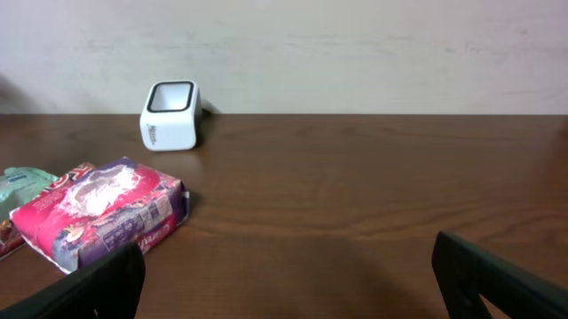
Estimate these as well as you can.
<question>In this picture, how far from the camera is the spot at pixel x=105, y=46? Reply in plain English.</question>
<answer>Somewhere near 564 mm.</answer>
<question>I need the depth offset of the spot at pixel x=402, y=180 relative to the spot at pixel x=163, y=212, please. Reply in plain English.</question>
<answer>Roughly 105 mm.</answer>
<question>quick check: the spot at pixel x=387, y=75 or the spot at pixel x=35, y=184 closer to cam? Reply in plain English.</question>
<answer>Looks like the spot at pixel x=35, y=184.</answer>
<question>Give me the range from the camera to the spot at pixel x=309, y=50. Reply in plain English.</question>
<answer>Approximately 542 mm.</answer>
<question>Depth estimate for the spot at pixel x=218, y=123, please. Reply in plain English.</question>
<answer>The spot at pixel x=218, y=123 sits about 576 mm away.</answer>
